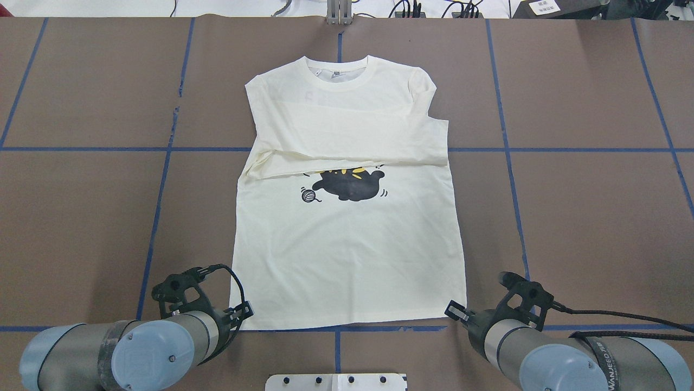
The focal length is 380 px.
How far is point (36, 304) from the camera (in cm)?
76.3
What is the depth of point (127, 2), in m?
1.201
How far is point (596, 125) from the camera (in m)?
0.935
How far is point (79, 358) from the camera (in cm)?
43.4
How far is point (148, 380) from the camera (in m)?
0.413
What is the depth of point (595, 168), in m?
0.893
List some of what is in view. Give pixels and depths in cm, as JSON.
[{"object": "aluminium frame post", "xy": [339, 12], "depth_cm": 98.9}, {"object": "black power adapter box", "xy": [553, 9], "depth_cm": 111.7}]
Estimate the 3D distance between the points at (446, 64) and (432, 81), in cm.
6.8
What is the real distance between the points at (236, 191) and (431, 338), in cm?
52.1
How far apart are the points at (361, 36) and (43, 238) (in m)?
0.893
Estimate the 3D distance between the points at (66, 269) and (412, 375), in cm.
74.3
